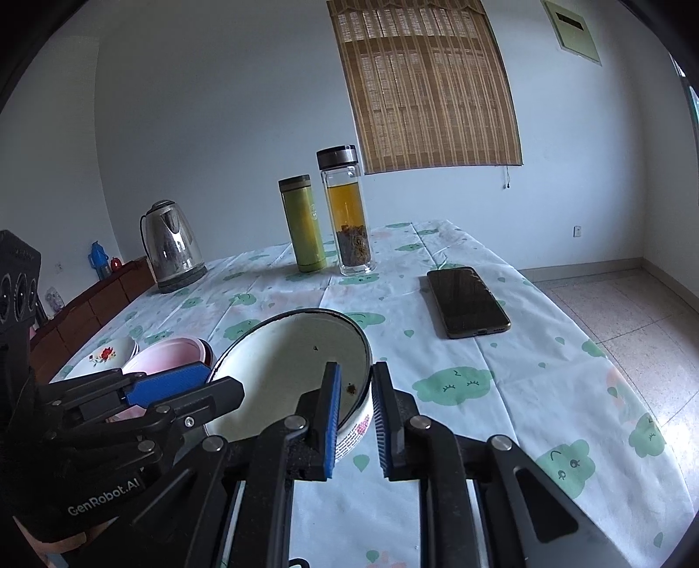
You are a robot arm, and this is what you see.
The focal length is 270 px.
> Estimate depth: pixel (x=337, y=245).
46.9 centimetres
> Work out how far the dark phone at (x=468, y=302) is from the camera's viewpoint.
30.8 centimetres
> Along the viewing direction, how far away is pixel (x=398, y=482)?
14.5 centimetres
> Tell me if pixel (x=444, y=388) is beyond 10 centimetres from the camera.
yes
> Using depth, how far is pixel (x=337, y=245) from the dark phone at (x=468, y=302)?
25.3 centimetres
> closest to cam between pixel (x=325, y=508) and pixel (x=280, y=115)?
pixel (x=325, y=508)
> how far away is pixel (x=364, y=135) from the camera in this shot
156.1 centimetres
